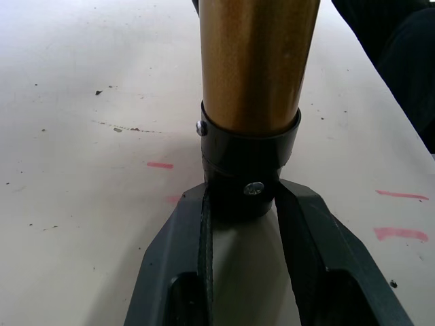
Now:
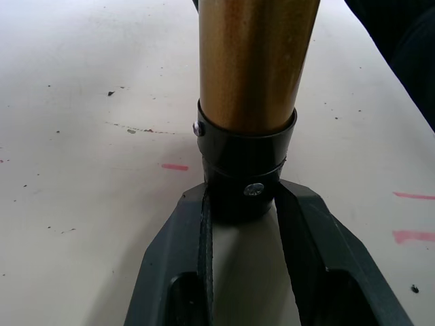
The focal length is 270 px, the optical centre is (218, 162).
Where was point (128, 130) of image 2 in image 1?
[114, 129]
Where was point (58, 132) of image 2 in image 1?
[43, 130]
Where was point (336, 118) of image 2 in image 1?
[322, 118]
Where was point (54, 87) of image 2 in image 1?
[41, 86]
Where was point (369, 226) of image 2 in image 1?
[352, 224]
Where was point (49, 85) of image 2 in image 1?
[36, 84]
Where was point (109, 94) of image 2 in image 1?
[97, 93]
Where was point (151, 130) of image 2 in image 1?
[137, 129]
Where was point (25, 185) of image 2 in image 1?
[8, 183]
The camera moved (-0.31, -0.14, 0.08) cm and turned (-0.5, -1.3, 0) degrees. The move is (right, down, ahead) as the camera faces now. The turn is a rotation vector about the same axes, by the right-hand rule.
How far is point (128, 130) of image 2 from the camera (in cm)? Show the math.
Same point in image 1: (114, 129)
Lens distortion: small
With the camera's turn undone = (114, 129) rotated by (0.5, 1.3, 0) degrees = (121, 127)
Disparity in x = 121 - 128 = -7 px, too small to triangulate
Estimated depth ≈ 13.0 cm
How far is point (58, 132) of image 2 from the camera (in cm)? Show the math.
Same point in image 1: (43, 130)
Lens distortion: small
With the camera's turn undone = (43, 130) rotated by (0.5, 1.3, 0) degrees = (51, 128)
Disparity in x = 51 - 58 = -7 px, too small to triangulate
Estimated depth ≈ 12.8 cm
